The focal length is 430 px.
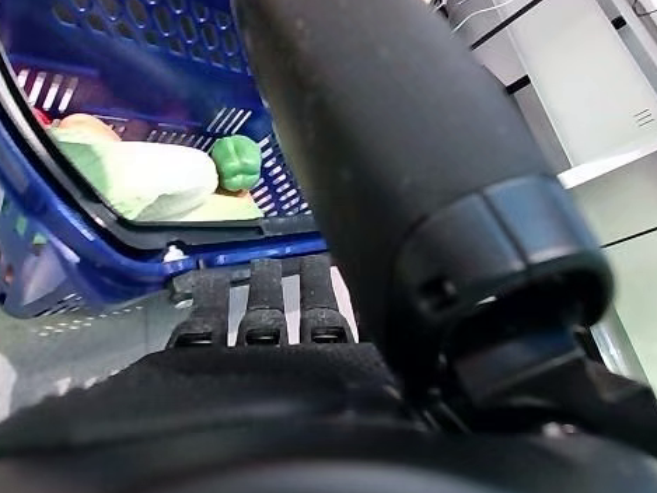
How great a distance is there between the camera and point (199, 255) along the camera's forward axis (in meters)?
0.255

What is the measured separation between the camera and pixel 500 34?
204.2cm

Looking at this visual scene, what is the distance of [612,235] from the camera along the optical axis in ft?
6.648

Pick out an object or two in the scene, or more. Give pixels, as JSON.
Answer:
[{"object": "white desk", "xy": [650, 49]}, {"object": "basket", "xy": [6, 233]}]

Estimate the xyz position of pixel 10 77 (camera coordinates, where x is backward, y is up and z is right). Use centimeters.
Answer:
(-20.2, 8.4, -15.8)

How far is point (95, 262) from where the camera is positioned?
210 mm

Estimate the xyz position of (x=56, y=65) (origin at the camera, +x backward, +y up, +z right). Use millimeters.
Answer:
(-402, 178, -268)

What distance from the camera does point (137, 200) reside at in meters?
0.401

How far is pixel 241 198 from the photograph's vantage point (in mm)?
653

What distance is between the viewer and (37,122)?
0.206 metres

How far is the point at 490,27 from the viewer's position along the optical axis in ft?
6.577

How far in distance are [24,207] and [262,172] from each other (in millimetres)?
477
